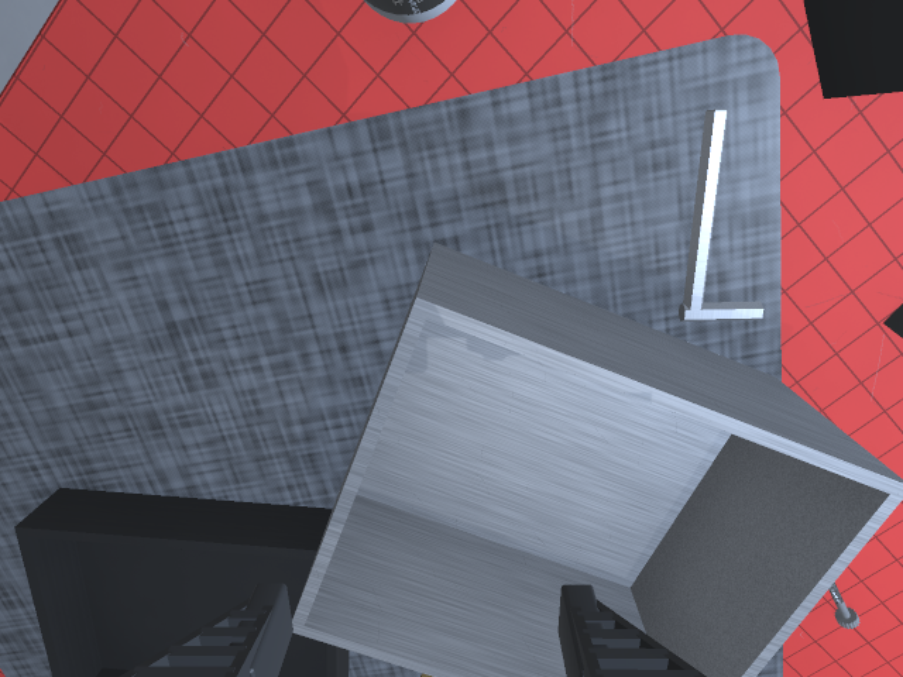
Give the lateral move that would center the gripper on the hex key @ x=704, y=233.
9.9 cm right.
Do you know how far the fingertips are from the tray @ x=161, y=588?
21.0 cm.
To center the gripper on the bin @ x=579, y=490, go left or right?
Right.
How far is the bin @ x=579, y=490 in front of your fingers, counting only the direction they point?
10.8 cm.
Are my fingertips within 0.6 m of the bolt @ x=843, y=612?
Yes.
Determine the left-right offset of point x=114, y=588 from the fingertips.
16.6 cm left.
